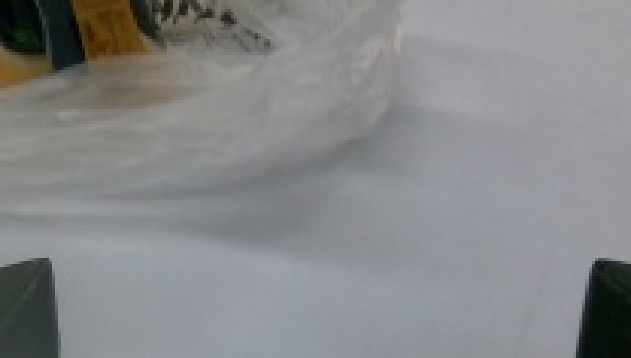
Give the depth of the spot at (122, 262) relative to the camera.
24.9 cm, roughly.
Tell me the distance from the viewpoint to the spot at (511, 10).
Somewhere near 40.6 cm.
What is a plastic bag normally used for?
It is used for holding, carrying or protecting things.
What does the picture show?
A clear, crinkled plastic bag with colourful items in it or behind it rests on a pale surface, with two dark gripper fingertips at the bottom corners.
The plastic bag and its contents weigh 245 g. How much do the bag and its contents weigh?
245 g
What's the distance to the crinkly plastic bag at (116, 116) from the camera position?
I'd say 29.5 cm.
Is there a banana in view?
No, there is no banana in view.
nearer the camera? the white worktop at (529, 162) or the spot at (292, 25)
the white worktop at (529, 162)
